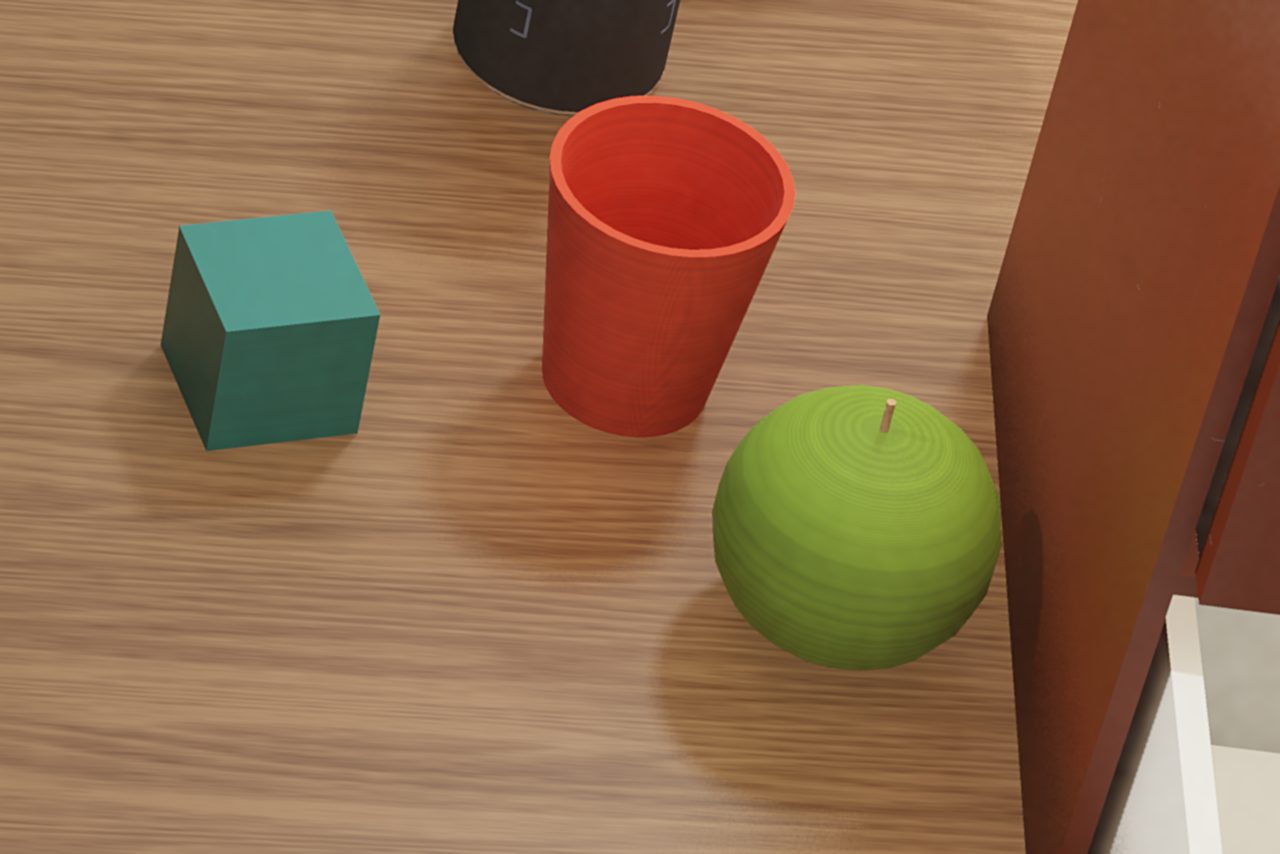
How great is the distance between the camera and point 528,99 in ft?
5.496

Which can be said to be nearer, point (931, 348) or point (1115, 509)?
point (1115, 509)

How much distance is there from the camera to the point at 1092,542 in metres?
1.450

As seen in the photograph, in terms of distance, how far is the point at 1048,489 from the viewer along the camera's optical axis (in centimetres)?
151.9

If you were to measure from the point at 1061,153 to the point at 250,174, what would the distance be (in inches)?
9.61

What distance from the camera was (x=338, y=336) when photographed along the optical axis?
153.2 cm

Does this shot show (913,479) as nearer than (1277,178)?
No

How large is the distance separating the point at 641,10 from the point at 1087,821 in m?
0.340

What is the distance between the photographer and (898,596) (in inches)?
58.28

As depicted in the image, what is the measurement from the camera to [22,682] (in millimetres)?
1466

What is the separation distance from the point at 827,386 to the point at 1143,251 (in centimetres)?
19.6

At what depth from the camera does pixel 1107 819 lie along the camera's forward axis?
1.446 metres

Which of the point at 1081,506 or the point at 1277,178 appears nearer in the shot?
the point at 1277,178

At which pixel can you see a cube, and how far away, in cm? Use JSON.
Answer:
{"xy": [269, 330], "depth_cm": 152.1}

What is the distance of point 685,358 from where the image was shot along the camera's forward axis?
1.557 metres

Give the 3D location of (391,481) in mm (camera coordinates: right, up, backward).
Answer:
(-69, -15, -1549)

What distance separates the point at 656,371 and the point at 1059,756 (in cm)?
17.9

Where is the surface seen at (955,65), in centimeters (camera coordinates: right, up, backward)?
(9.8, 11.3, -173.6)
